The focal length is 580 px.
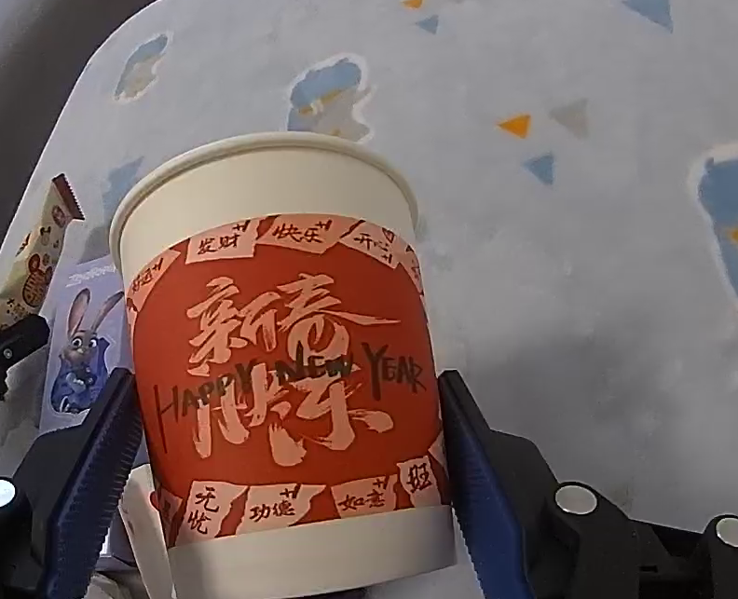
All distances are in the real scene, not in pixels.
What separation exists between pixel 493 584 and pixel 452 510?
25 mm

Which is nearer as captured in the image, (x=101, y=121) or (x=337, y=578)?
(x=337, y=578)

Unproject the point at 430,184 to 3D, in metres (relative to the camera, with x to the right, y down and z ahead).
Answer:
(0.029, -0.052, 0.258)

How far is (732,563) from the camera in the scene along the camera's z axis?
65 millimetres

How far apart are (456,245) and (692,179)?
0.109 metres

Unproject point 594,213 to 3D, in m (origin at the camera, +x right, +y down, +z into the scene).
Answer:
(0.094, -0.033, 0.222)

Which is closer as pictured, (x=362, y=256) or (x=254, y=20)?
(x=362, y=256)

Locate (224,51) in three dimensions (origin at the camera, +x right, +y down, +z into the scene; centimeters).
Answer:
(-10.3, -18.1, 38.2)

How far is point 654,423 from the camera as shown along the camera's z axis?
0.582 feet

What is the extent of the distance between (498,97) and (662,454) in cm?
18.4

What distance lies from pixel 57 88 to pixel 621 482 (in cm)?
81.3

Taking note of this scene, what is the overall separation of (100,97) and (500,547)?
47.2cm

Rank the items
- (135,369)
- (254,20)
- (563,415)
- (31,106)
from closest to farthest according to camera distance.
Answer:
1. (135,369)
2. (563,415)
3. (254,20)
4. (31,106)

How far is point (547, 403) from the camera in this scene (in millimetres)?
196

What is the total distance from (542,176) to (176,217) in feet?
0.597

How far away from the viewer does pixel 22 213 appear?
0.384 m

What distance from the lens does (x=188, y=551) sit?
8.9cm

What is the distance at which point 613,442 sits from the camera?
7.10 inches

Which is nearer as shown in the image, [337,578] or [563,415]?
[337,578]

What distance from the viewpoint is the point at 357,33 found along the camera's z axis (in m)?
0.335

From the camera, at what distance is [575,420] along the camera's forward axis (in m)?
0.189

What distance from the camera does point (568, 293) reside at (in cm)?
21.1

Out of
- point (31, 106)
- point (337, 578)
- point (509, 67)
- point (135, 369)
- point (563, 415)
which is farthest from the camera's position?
point (31, 106)
